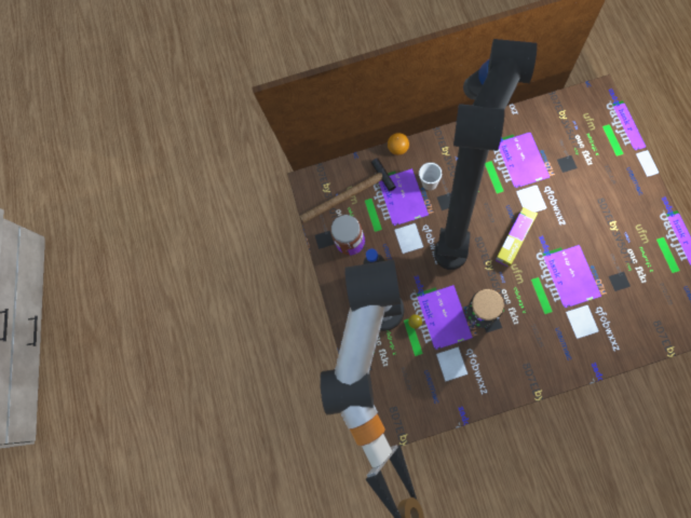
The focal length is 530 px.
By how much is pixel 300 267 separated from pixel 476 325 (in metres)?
0.98

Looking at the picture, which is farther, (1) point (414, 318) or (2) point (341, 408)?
(1) point (414, 318)

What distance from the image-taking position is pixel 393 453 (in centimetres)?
112.6

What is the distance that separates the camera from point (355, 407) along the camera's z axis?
1.07 m

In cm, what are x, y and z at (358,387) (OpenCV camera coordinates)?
(2.7, 25.6, 106.3)

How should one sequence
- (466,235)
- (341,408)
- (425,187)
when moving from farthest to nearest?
(425,187)
(466,235)
(341,408)

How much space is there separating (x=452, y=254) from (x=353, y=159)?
47.2cm

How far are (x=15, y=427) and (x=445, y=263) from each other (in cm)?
173.7

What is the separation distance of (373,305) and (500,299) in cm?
49.9

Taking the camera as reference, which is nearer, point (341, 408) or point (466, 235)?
point (341, 408)

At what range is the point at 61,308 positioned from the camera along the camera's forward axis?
2.34 m

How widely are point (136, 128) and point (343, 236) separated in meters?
1.51

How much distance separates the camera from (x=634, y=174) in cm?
156.3

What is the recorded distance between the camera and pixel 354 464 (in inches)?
79.93

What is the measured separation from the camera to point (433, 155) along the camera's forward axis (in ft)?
5.44

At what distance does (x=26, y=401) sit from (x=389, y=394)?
1.53 meters

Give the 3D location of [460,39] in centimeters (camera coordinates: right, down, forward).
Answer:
(34.4, -65.8, 158.0)

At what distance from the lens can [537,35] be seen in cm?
166.0

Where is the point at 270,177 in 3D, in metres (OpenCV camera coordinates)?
(-0.328, -0.359, 2.390)

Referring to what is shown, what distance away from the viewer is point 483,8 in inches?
98.17

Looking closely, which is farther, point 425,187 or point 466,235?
point 425,187

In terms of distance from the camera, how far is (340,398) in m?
1.07

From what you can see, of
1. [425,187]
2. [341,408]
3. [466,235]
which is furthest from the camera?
[425,187]
